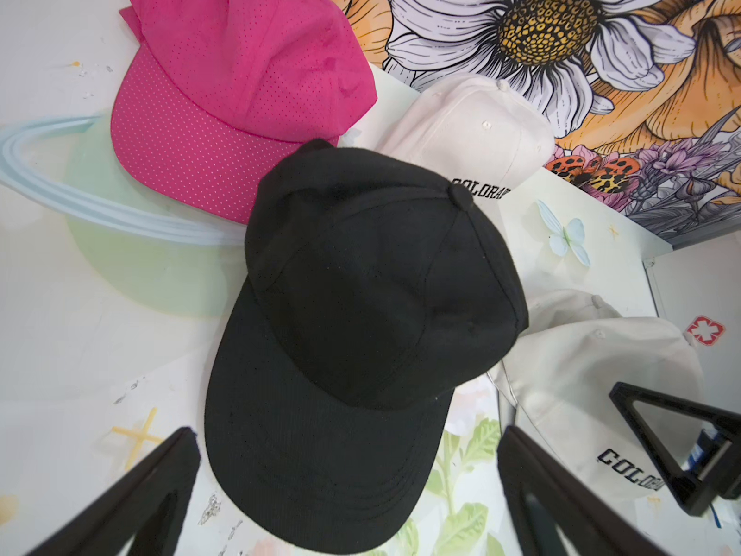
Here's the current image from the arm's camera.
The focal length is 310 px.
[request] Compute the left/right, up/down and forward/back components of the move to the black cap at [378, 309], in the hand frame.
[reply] 0.01 m to the right, 0.00 m up, 0.07 m forward.
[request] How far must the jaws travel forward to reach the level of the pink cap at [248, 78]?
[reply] 0.20 m.
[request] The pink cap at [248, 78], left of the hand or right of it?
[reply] Left.
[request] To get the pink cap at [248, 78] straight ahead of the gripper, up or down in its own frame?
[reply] Up.
